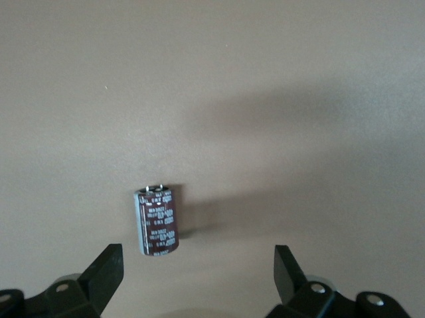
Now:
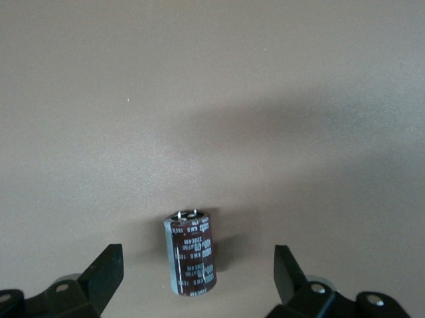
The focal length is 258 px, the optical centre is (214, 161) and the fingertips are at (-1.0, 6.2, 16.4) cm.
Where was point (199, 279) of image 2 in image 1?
[161, 242]
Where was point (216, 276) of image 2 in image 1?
[178, 241]
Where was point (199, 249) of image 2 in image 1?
[162, 217]
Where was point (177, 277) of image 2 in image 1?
[143, 240]
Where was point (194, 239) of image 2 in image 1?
[157, 208]
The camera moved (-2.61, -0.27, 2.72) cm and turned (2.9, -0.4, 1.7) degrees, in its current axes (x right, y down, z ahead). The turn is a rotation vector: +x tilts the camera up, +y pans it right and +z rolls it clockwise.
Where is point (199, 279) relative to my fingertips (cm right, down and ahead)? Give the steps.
In image 1: (161, 242)
Lens distortion: small
With the camera's turn undone = (161, 242) rotated by (-2.9, 0.4, -1.7) degrees = (165, 258)
Parallax in x = 165 − 199 = -34 px
Pixels from centre = 165 − 214 = -49 px
Depth = (focal length × move right − pixels from centre × move ahead) ÷ parallax = (258 × (-2.61) − (-49) × 2.72) ÷ (-34) = (-673.38 − (-133.28)) ÷ (-34) = -540.1 ÷ (-34) = 15.9 cm
Right of the camera = (x − centre x) × depth ÷ focal length = (199 − 214) × 15.9 ÷ 258 = -0.9 cm
Down from the camera = (y − centre y) × depth ÷ focal length = (279 − 161) × 15.9 ÷ 258 = 7.3 cm
Offset = (right, down, depth) − fingertips = (-0.9, 7.3, 15.9) − (-1.0, 6.2, 16.4) = (0.1, 1.1, -0.5) cm
Between the fingers? maybe
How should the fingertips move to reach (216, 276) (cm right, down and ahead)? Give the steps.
In image 1: (178, 241)
Lens distortion: small
With the camera's turn undone = (178, 241) rotated by (-2.9, 0.4, -1.7) degrees = (182, 257)
Parallax in x = 182 − 216 = -34 px
Pixels from centre = 182 − 214 = -32 px
Depth = (focal length × move right − pixels from centre × move ahead) ÷ parallax = (258 × (-2.61) − (-32) × 2.72) ÷ (-34) = (-673.38 − (-87.04)) ÷ (-34) = -586.34 ÷ (-34) = 17.2 cm
Right of the camera = (x − centre x) × depth ÷ focal length = (216 − 214) × 17.2 ÷ 258 = 0.1 cm
Down from the camera = (y − centre y) × depth ÷ focal length = (276 − 161) × 17.2 ÷ 258 = 7.7 cm
Offset = (right, down, depth) − fingertips = (0.1, 7.7, 17.2) − (-1.0, 6.2, 16.4) = (1.1, 1.5, 0.8) cm
Between the fingers? maybe
